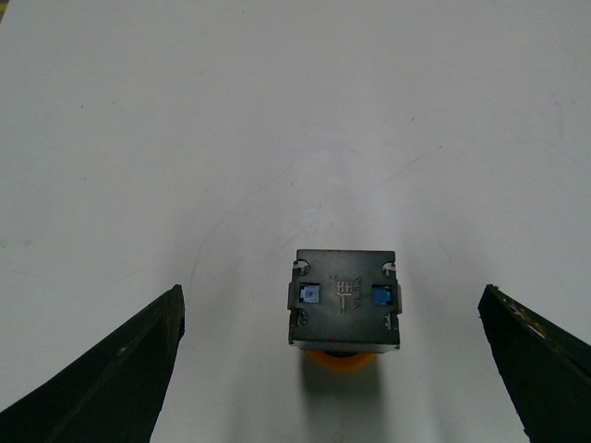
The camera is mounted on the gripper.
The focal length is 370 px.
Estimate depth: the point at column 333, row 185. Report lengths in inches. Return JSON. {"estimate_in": 9.1}
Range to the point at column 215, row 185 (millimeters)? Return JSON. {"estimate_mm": 241}
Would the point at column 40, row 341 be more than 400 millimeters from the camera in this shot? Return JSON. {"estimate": false}
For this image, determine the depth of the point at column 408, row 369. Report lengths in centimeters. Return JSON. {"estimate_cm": 18.0}
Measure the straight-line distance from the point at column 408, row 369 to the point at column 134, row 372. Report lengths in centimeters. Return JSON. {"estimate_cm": 14.3}
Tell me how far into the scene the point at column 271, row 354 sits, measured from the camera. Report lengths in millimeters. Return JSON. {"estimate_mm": 189}
